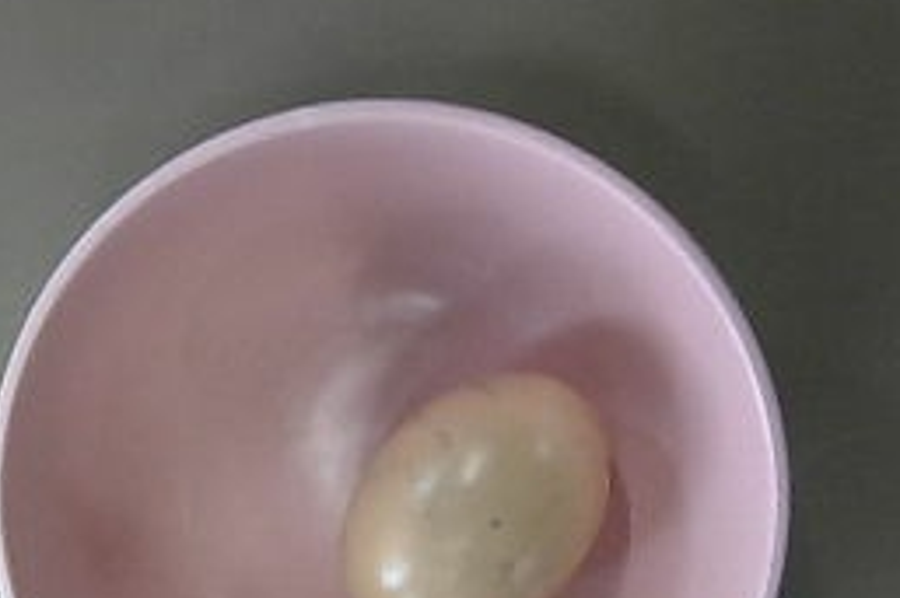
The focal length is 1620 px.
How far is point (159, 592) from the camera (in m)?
0.306
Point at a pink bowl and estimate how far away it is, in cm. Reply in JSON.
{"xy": [348, 260], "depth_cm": 30.0}
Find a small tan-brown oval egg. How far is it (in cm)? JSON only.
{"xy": [481, 505], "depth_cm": 28.6}
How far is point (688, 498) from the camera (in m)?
0.290
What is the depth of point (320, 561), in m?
0.318
